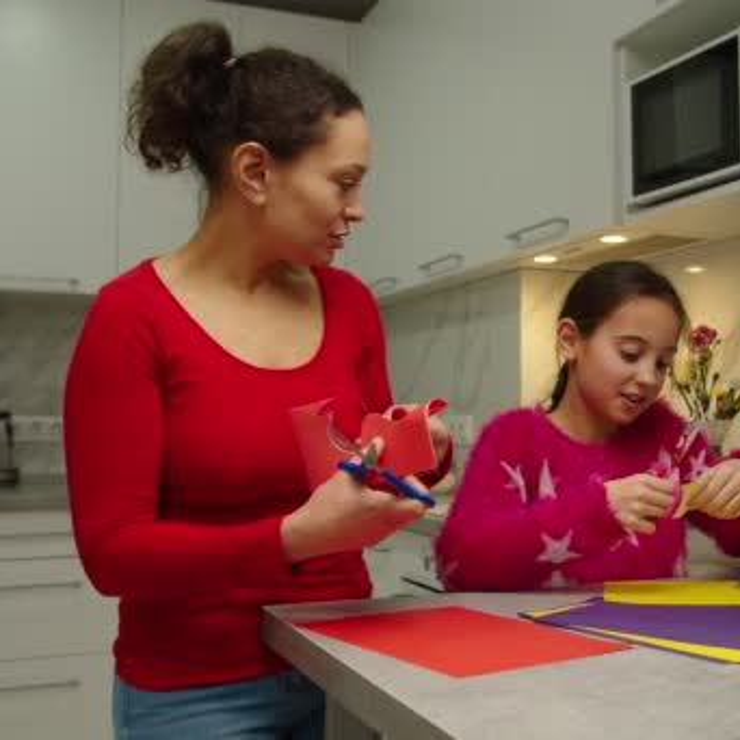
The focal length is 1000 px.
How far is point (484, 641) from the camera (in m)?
0.851
